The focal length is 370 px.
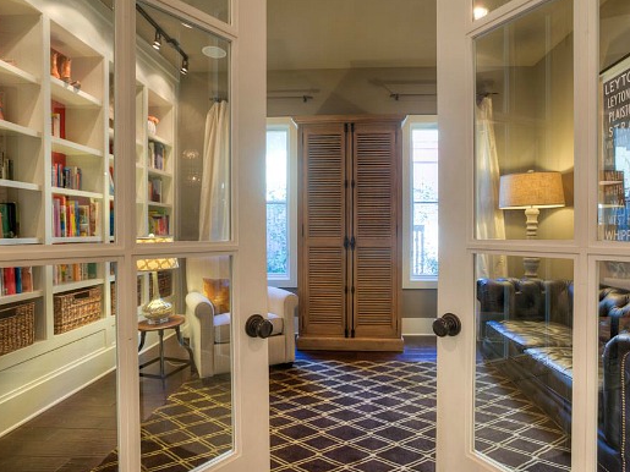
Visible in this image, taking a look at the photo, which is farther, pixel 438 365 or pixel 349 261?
pixel 349 261

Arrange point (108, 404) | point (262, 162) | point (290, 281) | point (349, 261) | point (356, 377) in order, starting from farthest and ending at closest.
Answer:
1. point (290, 281)
2. point (349, 261)
3. point (356, 377)
4. point (262, 162)
5. point (108, 404)

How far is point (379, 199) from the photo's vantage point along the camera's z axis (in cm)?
383

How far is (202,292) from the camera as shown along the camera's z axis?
3.26 feet

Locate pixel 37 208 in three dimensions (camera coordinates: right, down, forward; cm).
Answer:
(-58, -6, 81)

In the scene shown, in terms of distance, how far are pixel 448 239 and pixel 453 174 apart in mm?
175

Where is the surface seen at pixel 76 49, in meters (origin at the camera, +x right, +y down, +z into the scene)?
(-0.54, -0.42, 0.87)

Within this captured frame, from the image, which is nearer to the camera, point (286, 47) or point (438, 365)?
point (438, 365)

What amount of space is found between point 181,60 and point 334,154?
297cm

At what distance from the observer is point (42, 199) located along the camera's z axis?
833 mm

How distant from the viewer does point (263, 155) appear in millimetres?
1059

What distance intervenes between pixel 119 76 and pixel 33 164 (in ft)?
0.87

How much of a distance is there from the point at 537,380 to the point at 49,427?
1.41 meters

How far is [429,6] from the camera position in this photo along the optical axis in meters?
3.14

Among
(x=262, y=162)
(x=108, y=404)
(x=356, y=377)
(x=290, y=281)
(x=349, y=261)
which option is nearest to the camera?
(x=108, y=404)

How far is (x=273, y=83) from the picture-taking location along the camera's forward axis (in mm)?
4517

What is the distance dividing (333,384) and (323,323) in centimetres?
93

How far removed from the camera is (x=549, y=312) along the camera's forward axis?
3.14ft

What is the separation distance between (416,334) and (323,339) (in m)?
1.30

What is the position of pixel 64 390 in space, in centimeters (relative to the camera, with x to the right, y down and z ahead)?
(-71, 44, 110)

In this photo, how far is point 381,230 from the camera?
151 inches

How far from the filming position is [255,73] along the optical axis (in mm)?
1011

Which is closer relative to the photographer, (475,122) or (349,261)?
(475,122)
